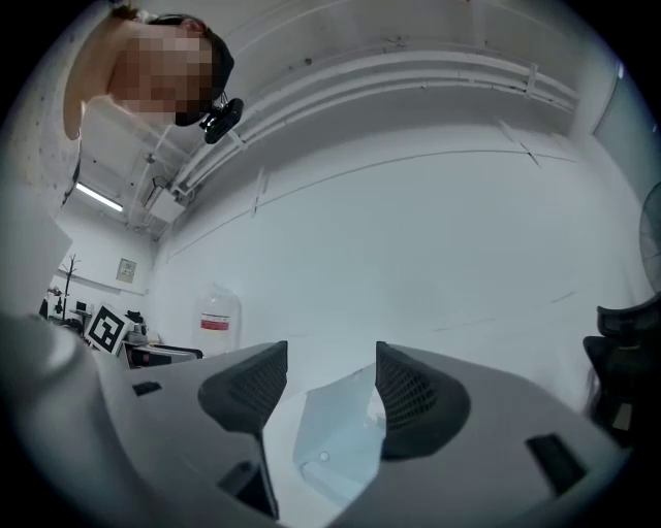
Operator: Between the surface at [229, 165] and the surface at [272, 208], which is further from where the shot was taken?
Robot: The surface at [229, 165].
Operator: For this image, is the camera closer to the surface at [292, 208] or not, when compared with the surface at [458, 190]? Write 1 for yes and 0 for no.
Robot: 0
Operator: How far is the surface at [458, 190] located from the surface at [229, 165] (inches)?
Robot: 117.0 in.
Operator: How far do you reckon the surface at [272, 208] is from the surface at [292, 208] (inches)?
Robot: 9.0 in.
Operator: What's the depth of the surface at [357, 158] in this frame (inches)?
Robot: 41.8 in.
